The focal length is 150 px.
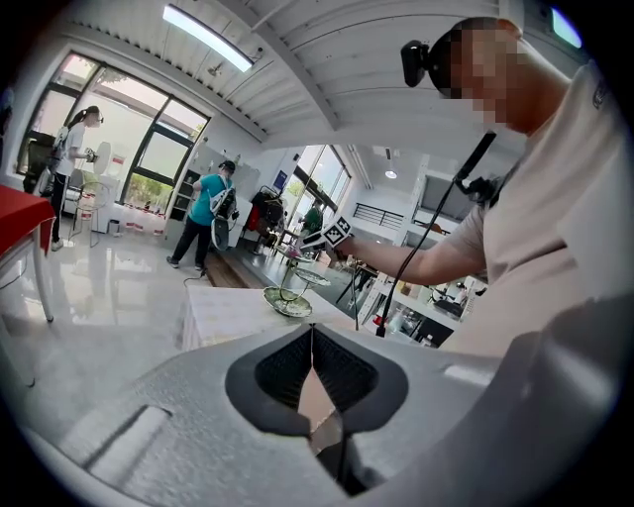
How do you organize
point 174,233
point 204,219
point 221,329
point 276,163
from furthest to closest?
point 276,163 > point 174,233 > point 204,219 > point 221,329

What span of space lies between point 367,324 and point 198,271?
2324 mm

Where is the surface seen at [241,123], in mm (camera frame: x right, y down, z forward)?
(-1465, -2572, 2283)

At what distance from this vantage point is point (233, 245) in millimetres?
2915

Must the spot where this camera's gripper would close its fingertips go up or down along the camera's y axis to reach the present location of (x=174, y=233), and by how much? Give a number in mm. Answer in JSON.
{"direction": "up", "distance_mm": 371}

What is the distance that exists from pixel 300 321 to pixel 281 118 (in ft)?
10.463

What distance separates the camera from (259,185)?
3266mm

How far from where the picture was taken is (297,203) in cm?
487.8

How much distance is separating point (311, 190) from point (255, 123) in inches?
116.37

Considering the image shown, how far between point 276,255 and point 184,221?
91.57 inches

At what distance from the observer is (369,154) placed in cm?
523.7

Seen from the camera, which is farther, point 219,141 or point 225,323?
point 219,141

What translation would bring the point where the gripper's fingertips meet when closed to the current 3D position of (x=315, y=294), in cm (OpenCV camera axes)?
(-0.1, 25.2, 92.8)

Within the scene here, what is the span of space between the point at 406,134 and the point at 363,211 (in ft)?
19.322

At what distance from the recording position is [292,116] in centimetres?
204.7

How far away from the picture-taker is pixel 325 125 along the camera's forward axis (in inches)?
73.22

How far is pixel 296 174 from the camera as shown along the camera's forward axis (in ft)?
14.455

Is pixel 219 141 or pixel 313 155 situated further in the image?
pixel 313 155

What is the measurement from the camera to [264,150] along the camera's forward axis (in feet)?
9.841

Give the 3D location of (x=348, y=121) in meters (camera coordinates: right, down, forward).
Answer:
(0.493, -1.914, 1.769)

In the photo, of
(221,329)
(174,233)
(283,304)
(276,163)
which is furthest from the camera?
(276,163)

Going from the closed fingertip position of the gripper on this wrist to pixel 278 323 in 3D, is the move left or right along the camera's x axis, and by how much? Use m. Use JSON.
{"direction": "left", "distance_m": 0.147}

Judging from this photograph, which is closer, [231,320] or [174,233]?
[231,320]

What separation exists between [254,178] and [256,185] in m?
0.410

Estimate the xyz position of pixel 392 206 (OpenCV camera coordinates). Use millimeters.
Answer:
(3499, -2024, 6137)

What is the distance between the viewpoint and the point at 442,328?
3.721ft

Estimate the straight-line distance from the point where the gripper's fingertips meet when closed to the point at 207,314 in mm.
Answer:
480
